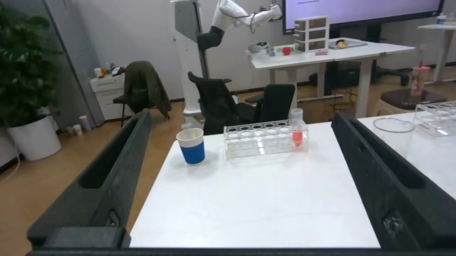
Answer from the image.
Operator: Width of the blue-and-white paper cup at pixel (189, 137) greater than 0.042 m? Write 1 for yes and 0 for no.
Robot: 1
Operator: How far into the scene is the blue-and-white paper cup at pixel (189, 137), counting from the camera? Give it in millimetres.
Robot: 675
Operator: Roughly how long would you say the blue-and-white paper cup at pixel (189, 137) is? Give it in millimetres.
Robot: 102
